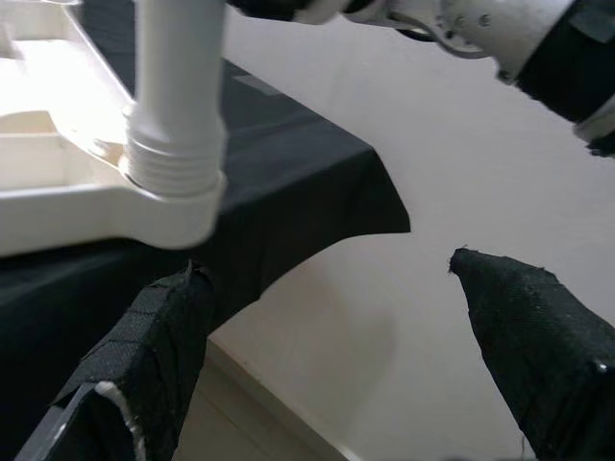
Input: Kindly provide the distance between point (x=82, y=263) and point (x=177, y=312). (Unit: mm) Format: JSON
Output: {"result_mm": 176}
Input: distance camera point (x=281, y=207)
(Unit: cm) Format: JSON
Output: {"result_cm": 34.9}
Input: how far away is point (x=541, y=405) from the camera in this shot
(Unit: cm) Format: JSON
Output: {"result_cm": 7.0}
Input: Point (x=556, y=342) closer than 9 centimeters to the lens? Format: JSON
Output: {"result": true}
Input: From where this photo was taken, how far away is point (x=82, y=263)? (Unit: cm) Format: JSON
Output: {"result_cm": 22.1}
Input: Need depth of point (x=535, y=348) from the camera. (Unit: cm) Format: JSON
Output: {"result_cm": 7.2}
